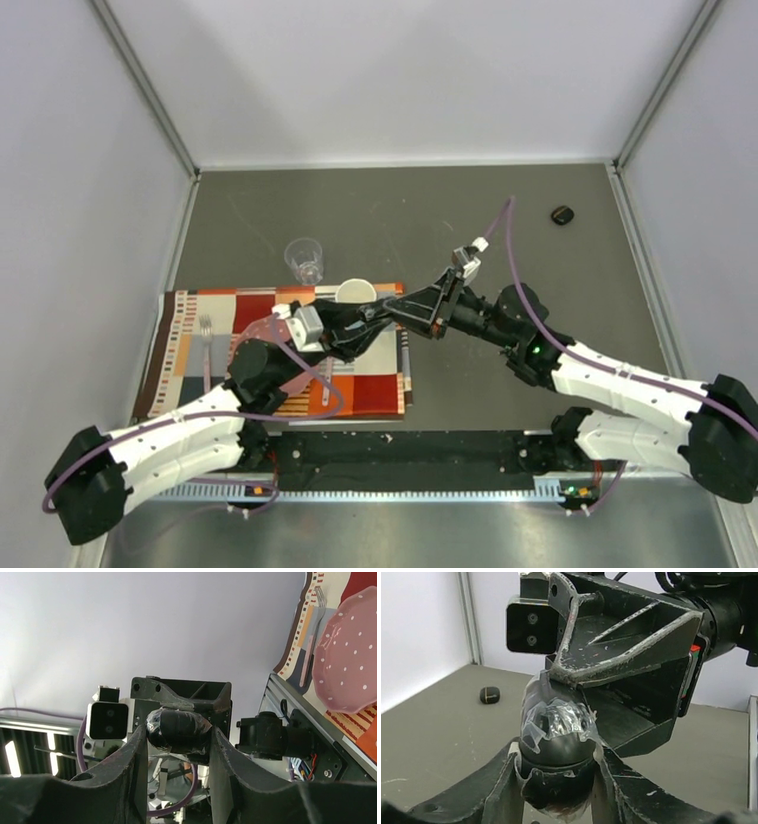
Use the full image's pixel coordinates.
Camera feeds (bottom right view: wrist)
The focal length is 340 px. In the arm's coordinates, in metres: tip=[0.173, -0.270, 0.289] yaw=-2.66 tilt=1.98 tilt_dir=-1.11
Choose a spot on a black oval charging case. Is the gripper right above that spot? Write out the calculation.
Black oval charging case: at (558, 743)
Going straight down, the gripper lands at: (556, 744)
Offset right in the image ≈ 0.003 m
Offset up in the image ≈ -0.034 m
Image right, in the arm's axes = (cos(yaw), sin(yaw)) = (cos(-2.66), sin(-2.66)) = (-0.886, -0.463)
Image up, in the arm's axes = (-sin(yaw), cos(yaw)) = (0.463, -0.886)
Move = offset right · image right + offset up · image up = 0.003 · (-0.886, -0.463) + (-0.034) · (0.463, -0.886) = (-0.018, 0.029) m
Target = tip + move = (0.173, -0.270) + (-0.018, 0.029) = (0.155, -0.241) m
Length of the move = √((-0.018)² + 0.029²) = 0.034 m
Lined up (within 0.02 m)? 0.034 ≥ 0.02, so no
